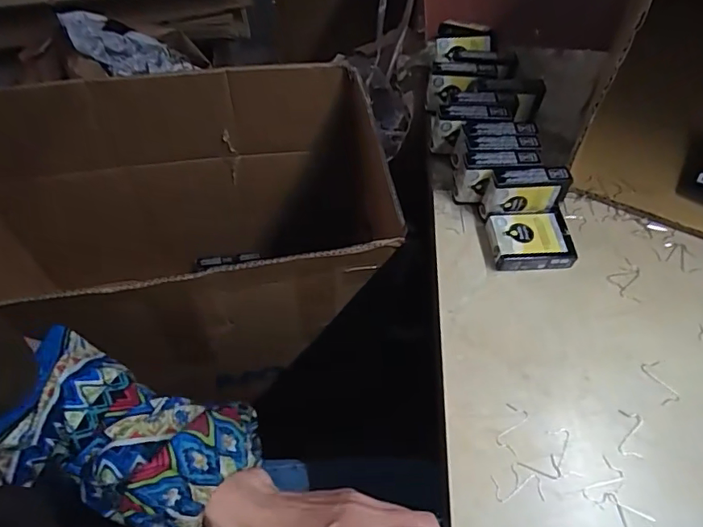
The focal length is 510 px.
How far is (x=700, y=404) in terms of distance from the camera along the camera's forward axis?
40.3cm

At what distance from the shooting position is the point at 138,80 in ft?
2.256

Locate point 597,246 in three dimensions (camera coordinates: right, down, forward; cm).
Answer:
(23.8, -1.7, 49.1)

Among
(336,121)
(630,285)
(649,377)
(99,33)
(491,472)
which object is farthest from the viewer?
(99,33)

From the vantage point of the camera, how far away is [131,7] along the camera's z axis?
93.9cm

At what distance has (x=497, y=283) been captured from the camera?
1.518 ft

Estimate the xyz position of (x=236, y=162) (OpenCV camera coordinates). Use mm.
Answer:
(-193, -170, 853)

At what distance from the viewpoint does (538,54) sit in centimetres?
61.9

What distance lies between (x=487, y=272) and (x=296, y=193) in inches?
19.61

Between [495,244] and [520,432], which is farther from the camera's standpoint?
[495,244]

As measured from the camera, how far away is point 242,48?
1136 mm

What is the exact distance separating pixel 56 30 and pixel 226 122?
40.9 centimetres

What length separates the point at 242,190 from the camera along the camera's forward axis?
2.909 feet

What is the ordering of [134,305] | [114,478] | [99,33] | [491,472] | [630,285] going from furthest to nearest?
1. [99,33]
2. [134,305]
3. [630,285]
4. [491,472]
5. [114,478]

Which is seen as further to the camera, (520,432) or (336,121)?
(336,121)

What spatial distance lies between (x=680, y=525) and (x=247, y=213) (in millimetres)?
746

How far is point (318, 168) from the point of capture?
0.856 meters

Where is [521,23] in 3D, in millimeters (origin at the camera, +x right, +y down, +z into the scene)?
(281, -398, 842)

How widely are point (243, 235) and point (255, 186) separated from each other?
0.104 metres

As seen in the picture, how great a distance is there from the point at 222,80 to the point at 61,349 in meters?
0.477

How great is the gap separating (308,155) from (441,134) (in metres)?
0.356

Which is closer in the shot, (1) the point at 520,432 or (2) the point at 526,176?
(1) the point at 520,432

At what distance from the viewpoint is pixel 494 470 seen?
0.373 m
